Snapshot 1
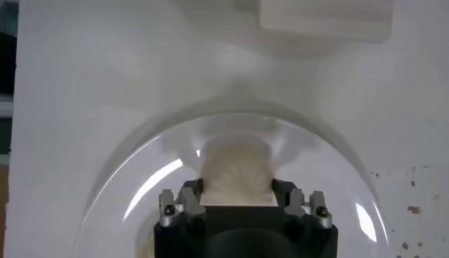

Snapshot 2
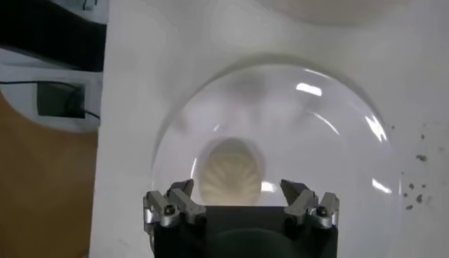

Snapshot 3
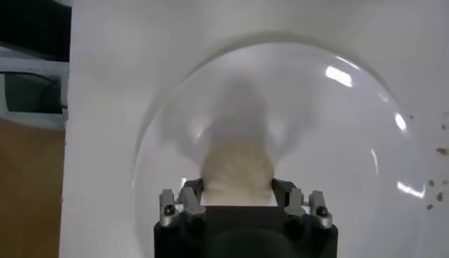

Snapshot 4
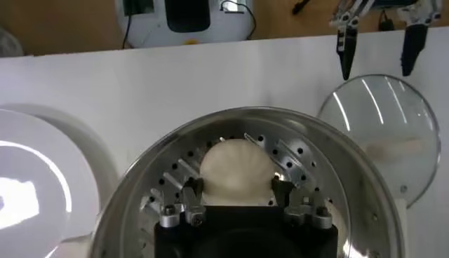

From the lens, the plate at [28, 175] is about 14.4 inches away.
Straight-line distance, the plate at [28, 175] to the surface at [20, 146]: 1.9 inches.
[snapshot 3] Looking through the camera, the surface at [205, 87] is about 10.2 inches away.
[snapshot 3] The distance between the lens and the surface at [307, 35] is 11.0 inches.
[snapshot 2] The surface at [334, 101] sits 11.2 inches from the camera.
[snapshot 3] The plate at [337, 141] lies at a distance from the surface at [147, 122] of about 8.8 inches.
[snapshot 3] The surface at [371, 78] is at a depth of 10.6 inches.
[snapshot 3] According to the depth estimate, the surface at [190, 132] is 10.3 inches from the camera.
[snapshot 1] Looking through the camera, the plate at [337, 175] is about 9.4 inches away.
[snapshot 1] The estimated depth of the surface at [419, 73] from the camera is 10.8 inches.
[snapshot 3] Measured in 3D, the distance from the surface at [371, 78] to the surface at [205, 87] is 7.8 inches.
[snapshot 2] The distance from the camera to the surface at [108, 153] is 11.2 inches.
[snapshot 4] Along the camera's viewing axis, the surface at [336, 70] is 17.8 inches out.
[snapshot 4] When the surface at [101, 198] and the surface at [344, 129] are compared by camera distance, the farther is the surface at [344, 129].
